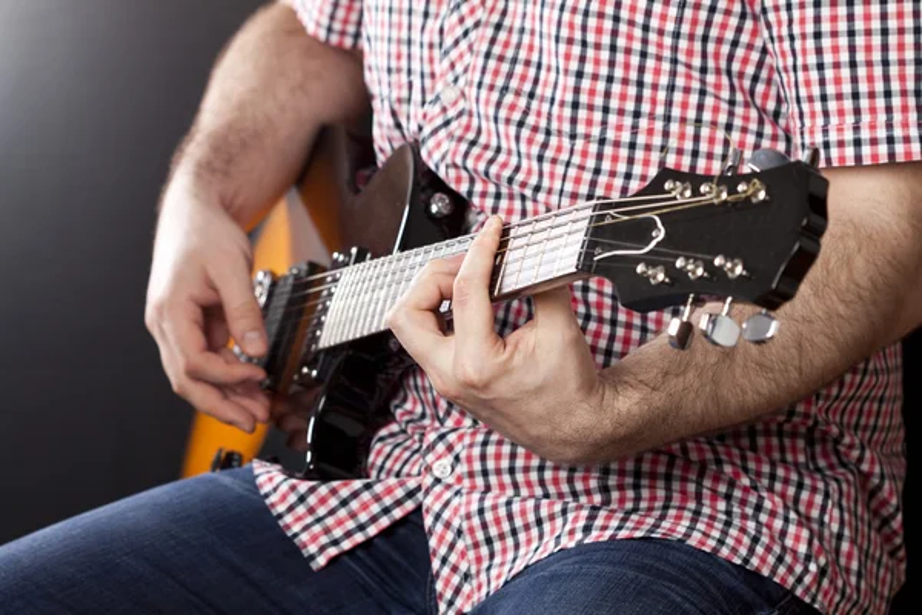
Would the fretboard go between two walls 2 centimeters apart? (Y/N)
N
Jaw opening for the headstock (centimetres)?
About 9.2 centimeters.
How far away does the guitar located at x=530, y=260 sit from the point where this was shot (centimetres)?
About 107.2 centimeters.
